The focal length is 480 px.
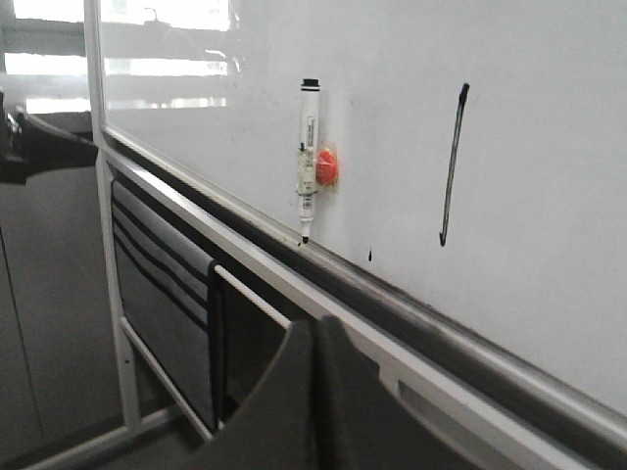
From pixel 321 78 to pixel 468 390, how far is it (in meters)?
0.26

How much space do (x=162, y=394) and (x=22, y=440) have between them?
0.30 m

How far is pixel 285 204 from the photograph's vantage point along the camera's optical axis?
45.8cm

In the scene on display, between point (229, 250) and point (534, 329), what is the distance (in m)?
0.36

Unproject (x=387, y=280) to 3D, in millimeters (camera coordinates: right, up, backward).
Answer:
(54, -43, -366)

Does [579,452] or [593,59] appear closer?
[593,59]

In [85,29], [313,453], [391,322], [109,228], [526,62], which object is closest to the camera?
[313,453]

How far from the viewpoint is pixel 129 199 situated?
82.1cm

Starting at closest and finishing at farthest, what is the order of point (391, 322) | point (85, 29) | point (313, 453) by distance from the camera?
point (313, 453) → point (391, 322) → point (85, 29)

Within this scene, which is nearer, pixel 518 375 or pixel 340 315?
pixel 518 375

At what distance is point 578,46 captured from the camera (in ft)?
0.77

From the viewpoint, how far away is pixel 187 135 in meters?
0.60

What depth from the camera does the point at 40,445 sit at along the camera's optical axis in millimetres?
1061

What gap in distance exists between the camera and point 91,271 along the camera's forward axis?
99.5 cm

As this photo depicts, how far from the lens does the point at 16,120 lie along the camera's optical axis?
1.303 ft

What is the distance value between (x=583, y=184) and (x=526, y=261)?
0.05 m

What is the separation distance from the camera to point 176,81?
1.955ft

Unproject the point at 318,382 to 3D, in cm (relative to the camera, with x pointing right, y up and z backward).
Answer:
(0.0, -3.0, -9.2)

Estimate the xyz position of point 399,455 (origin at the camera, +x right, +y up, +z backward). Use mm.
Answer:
(11, -30, -62)

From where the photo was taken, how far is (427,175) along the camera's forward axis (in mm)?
318

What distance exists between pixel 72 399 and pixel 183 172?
73.2 centimetres

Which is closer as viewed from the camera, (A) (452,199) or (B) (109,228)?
(A) (452,199)

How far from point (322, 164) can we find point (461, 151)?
4.93 inches
